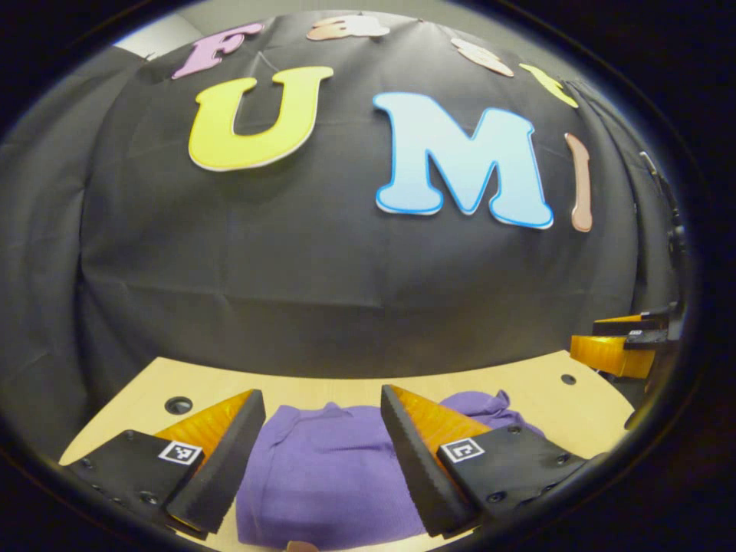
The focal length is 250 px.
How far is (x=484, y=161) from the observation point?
42.5 centimetres

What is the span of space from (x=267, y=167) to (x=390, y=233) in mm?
288

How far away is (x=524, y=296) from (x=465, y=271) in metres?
0.206

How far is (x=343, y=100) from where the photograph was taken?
40.6cm

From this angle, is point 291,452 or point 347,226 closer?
point 291,452

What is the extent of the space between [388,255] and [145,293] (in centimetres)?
62.5

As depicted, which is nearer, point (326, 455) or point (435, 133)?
point (326, 455)

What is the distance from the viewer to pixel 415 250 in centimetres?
45.7

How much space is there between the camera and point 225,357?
1.589 ft

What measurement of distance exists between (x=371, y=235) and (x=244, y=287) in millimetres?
281

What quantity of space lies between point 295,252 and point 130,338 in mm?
656

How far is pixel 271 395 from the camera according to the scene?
40.4 cm

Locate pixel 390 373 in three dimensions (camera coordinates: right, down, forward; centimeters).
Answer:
(5.9, 25.0, 51.8)

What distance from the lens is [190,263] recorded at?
441 millimetres

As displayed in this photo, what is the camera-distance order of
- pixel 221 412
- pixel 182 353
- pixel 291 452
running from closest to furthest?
pixel 221 412
pixel 291 452
pixel 182 353

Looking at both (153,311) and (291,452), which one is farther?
(153,311)

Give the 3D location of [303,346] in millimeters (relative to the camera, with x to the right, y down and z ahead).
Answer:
(-131, 169, 484)

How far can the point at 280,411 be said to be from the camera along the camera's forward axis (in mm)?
359

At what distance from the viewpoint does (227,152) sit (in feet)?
1.355

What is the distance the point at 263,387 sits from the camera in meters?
0.420

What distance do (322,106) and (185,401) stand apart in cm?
74.6

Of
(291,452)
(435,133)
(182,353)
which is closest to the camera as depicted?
(291,452)

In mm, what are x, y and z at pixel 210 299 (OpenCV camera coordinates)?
(-343, 58, 455)
